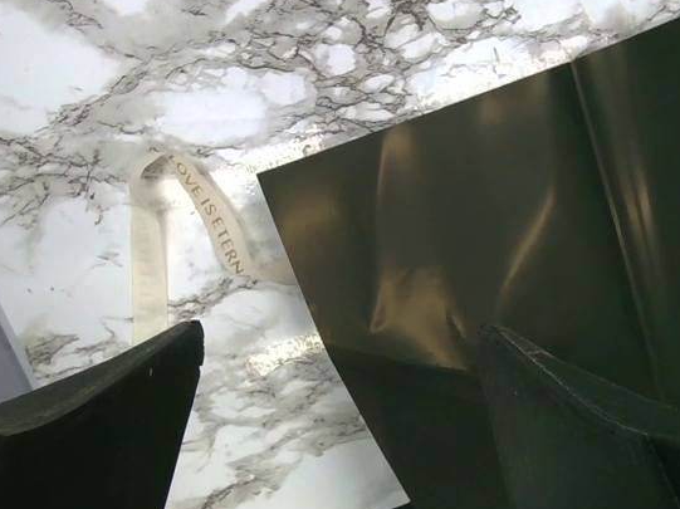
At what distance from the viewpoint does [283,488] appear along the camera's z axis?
405 mm

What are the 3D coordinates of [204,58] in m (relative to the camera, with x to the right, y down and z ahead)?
(-0.095, -0.138, 0.353)

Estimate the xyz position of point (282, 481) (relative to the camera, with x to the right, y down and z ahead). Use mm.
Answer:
(-48, 189, 404)

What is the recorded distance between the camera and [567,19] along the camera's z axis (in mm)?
363

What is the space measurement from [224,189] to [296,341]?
128 millimetres

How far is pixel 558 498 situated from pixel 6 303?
402 millimetres

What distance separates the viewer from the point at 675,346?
1.322 feet

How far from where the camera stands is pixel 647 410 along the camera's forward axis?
7.9cm

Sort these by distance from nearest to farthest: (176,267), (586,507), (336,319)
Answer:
(586,507) < (336,319) < (176,267)

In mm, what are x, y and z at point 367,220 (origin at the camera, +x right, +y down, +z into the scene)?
(20, -24, 355)

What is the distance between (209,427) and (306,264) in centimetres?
16.1

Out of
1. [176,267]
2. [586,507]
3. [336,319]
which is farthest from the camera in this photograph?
[176,267]

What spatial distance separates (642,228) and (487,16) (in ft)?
0.677

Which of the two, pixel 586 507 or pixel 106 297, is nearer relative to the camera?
pixel 586 507

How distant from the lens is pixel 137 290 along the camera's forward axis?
1.224ft

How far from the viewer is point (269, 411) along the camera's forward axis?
39.4 cm

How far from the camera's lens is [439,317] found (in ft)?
1.205

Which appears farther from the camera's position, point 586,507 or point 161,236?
point 161,236

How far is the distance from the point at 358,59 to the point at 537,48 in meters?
0.135

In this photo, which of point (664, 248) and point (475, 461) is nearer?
point (475, 461)

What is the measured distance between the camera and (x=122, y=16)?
34.6cm

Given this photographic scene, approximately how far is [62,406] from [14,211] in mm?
335

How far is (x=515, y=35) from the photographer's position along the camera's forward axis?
36.3 cm
